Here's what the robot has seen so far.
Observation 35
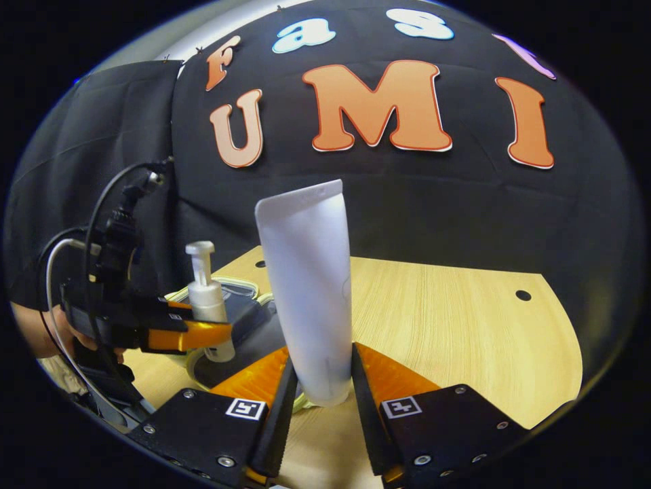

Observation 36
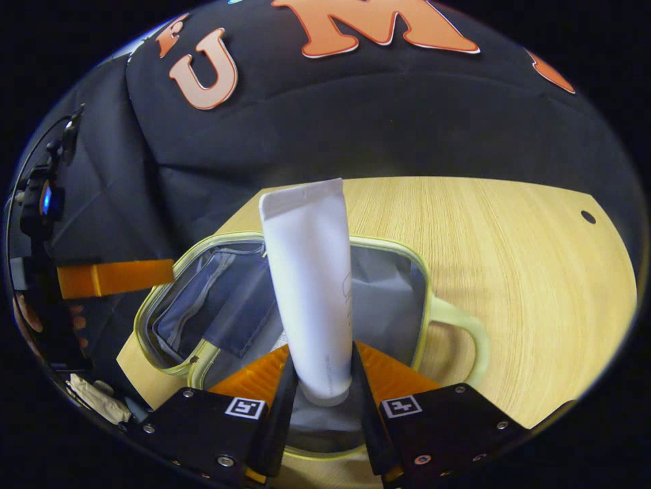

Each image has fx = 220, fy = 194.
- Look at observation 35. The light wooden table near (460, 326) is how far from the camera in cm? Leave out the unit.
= 37.1
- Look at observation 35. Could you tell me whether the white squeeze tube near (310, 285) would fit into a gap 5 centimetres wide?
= yes
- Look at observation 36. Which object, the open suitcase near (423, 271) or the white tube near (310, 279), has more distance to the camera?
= open suitcase
